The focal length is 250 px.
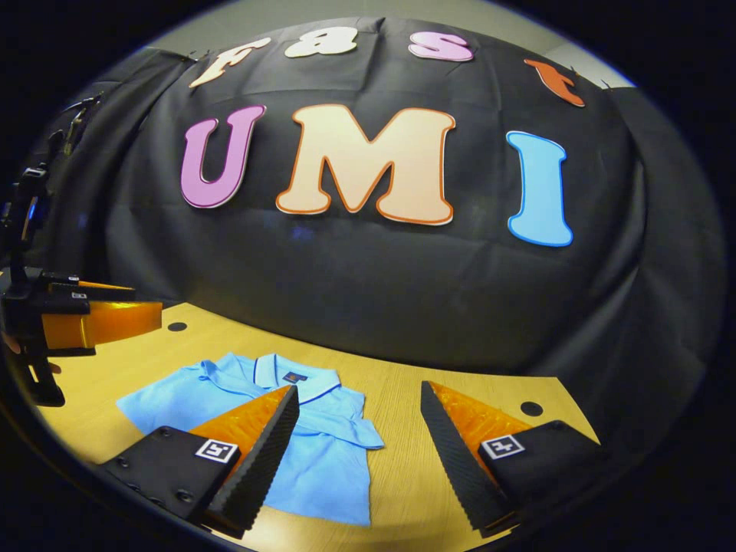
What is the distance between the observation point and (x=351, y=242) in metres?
0.48

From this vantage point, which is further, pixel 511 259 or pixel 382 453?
pixel 511 259

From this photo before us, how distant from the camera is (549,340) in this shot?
462 mm

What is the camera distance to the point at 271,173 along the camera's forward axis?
0.46 metres

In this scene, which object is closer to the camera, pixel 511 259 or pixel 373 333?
pixel 511 259

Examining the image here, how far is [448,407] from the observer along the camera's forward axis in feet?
0.34

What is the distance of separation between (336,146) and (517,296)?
51.8cm

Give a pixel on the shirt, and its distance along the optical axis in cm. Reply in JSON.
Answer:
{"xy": [323, 461], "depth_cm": 22.4}

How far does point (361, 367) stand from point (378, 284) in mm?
205

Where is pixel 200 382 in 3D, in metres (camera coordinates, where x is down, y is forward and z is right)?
(0.214, 0.321, -0.298)

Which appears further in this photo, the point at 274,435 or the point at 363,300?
the point at 363,300

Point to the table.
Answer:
(408, 468)

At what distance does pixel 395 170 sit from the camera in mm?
442

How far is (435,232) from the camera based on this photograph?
45.4 cm

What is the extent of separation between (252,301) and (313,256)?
21.3 centimetres

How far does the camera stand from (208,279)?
55.1 cm

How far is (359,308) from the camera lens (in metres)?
0.51

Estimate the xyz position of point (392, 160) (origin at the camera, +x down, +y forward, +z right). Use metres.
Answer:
(-0.261, 0.438, 0.049)

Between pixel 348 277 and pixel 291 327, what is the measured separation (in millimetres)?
207
